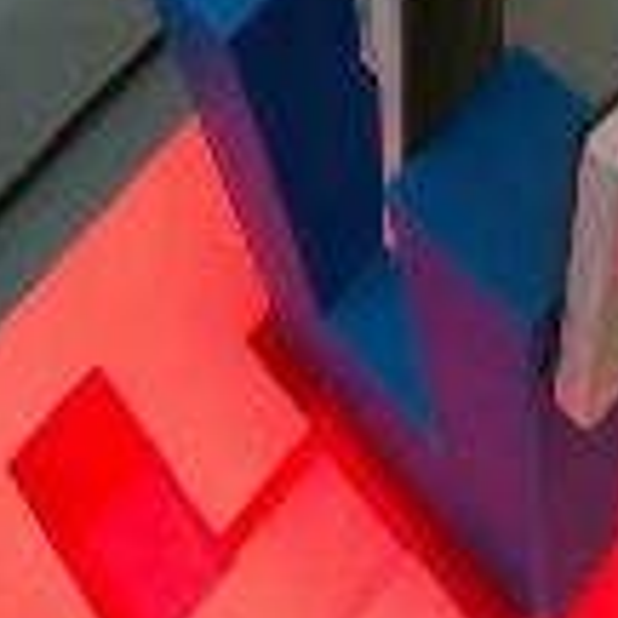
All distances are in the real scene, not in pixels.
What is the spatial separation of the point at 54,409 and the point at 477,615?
0.433ft

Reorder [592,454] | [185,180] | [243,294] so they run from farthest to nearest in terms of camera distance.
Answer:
[185,180]
[243,294]
[592,454]

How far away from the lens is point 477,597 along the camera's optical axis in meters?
0.24

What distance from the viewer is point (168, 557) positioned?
0.30 m

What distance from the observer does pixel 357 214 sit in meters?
0.23

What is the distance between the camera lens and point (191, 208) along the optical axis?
29.4cm

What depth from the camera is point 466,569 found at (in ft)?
0.82

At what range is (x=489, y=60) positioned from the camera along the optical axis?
157 mm

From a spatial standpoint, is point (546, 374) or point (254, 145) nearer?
point (546, 374)

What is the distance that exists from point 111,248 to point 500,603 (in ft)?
0.48

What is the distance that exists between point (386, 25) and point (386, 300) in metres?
0.09

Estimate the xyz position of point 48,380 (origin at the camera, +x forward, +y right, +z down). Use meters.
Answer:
(0.282, -0.076, 0.017)

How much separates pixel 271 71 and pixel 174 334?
0.10 meters

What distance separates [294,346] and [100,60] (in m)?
0.17

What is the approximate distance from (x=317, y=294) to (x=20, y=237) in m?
0.20

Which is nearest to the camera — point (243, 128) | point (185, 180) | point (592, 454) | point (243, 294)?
point (592, 454)

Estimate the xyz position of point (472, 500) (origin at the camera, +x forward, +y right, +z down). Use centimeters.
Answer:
(20.4, 3.8, 3.3)

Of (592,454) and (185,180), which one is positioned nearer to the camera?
(592,454)

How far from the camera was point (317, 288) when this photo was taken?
8.97 inches

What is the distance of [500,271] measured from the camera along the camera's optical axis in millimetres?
139

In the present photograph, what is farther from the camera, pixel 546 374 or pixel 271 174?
pixel 271 174

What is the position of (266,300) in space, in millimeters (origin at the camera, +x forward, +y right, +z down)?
(272, -12, -1)

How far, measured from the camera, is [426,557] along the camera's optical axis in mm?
256
